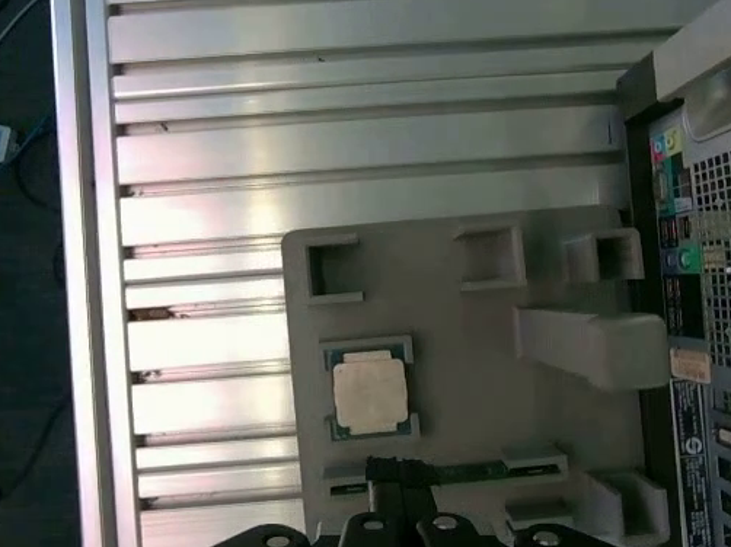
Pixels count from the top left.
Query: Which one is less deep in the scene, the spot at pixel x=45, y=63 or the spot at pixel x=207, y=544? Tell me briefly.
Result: The spot at pixel x=207, y=544.
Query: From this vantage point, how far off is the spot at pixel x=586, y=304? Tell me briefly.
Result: About 365 mm from the camera.
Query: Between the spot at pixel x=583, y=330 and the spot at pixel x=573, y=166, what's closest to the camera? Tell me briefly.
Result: Going with the spot at pixel x=583, y=330.
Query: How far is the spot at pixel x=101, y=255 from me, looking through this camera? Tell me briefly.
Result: Estimated at 362 mm.
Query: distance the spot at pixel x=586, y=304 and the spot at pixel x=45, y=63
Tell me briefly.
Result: About 1211 mm, straight-line.
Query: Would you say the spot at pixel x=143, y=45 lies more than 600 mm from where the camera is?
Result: No.
